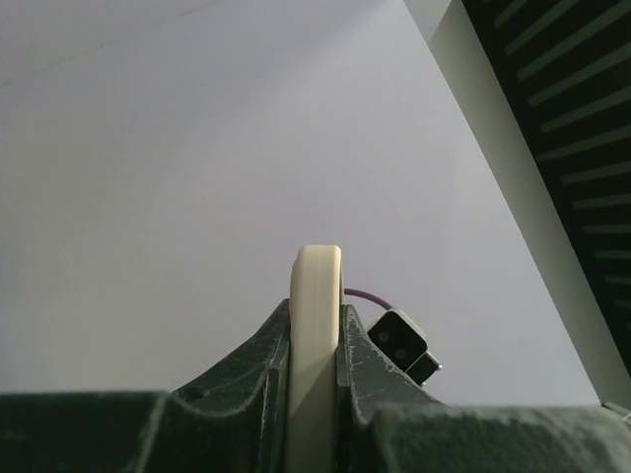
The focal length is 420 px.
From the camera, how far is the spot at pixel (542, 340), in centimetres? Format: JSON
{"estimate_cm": 81.2}
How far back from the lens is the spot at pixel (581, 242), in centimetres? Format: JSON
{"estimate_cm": 275.6}
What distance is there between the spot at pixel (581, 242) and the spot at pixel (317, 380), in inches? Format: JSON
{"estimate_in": 126.4}
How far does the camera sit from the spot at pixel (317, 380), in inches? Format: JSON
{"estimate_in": 4.1}
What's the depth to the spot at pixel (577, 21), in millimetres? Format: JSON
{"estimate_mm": 2318}
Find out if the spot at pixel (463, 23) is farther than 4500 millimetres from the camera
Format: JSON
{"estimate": false}
